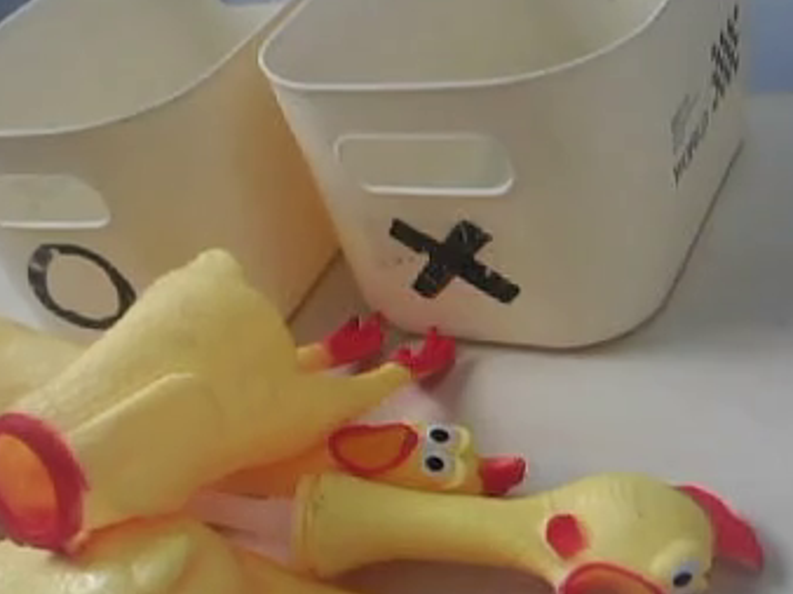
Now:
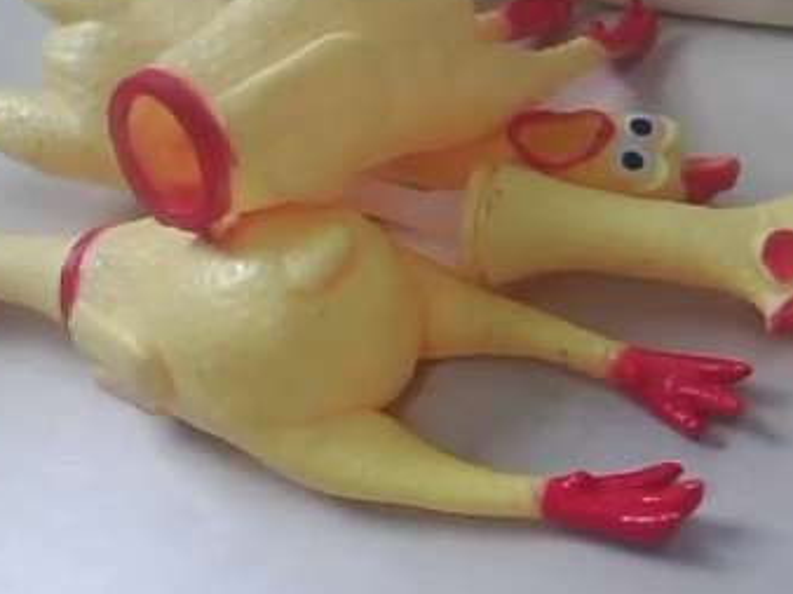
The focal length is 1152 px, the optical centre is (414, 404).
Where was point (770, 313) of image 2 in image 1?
[558, 585]
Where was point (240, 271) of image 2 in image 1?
[91, 582]
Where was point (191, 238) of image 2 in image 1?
[45, 555]
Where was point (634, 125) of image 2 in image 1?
[434, 435]
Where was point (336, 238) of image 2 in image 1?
[180, 546]
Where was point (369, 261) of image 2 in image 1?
[211, 564]
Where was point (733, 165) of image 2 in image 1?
[519, 463]
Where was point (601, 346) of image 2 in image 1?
out of view
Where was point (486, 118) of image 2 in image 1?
[310, 435]
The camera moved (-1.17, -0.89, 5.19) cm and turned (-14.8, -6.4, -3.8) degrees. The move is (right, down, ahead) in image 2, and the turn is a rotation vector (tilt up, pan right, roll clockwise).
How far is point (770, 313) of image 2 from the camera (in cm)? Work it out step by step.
In image 1: (558, 585)
Lens distortion: small
With the camera's turn undone = (558, 585) rotated by (14.8, 6.4, 3.8) degrees = (687, 300)
Parallax in x = 687 - 770 = -83 px
Pixels from centre = 687 - 414 = 273 px
Depth = (focal length * move right - pixels from centre * move ahead) / parallax = (1152 * (-1.17) - 273 * 5.19) / (-83) = (-1347.84 - 1416.87) / (-83) = -2764.71 / (-83) = 33.3 cm
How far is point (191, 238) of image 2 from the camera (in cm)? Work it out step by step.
In image 1: (45, 555)
Lens distortion: small
With the camera's turn undone = (45, 555) rotated by (14.8, 6.4, 3.8) degrees = (183, 236)
Parallax in x = 183 - 191 = -8 px, too small to triangulate
Depth ≈ 36.0 cm
